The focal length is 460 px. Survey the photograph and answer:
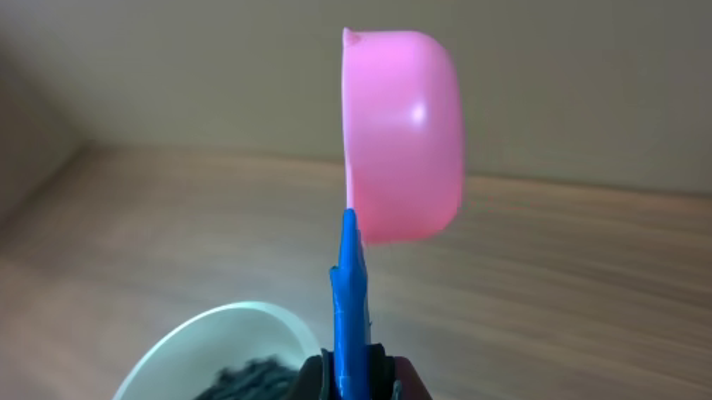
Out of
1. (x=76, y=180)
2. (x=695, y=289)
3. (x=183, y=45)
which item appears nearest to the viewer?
(x=695, y=289)

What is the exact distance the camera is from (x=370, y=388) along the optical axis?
0.080 metres

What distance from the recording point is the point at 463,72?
15.95 inches

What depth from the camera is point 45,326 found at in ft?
1.910

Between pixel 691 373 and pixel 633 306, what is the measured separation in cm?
5.7

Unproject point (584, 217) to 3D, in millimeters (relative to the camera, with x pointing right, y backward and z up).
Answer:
(206, -408, -16)

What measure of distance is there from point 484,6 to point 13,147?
2.866ft

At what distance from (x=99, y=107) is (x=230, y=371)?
0.624 m

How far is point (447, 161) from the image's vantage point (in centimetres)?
12.7

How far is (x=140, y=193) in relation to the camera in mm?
722

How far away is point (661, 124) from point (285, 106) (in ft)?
1.276

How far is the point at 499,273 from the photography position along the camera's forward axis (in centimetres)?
40.0

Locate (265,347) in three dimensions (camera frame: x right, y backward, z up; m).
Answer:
(-0.073, -0.366, -0.119)

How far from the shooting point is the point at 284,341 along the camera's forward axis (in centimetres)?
34.8

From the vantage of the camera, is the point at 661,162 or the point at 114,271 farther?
the point at 114,271

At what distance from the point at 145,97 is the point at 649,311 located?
0.692 meters

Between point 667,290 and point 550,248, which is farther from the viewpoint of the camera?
point 550,248

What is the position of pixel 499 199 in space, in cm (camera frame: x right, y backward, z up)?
(14.4, -45.6, 0.0)

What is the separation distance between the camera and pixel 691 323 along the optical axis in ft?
1.047

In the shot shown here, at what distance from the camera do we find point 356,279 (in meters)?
0.091

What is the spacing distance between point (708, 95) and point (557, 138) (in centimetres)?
11.5

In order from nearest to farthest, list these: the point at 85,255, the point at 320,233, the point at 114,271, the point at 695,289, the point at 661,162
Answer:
the point at 695,289 → the point at 661,162 → the point at 320,233 → the point at 114,271 → the point at 85,255

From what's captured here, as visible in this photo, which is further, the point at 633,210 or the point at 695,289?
the point at 633,210
